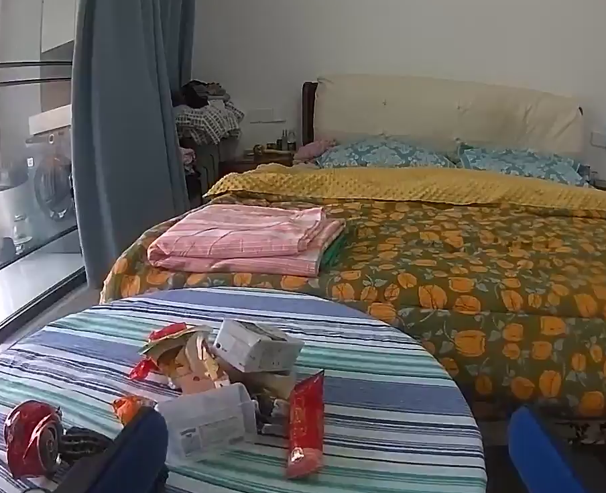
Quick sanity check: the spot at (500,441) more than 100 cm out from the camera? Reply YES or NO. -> NO
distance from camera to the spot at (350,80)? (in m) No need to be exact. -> 2.40
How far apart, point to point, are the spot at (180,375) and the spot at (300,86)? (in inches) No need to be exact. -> 97
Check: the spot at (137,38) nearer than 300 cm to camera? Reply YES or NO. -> YES
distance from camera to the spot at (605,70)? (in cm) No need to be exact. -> 198
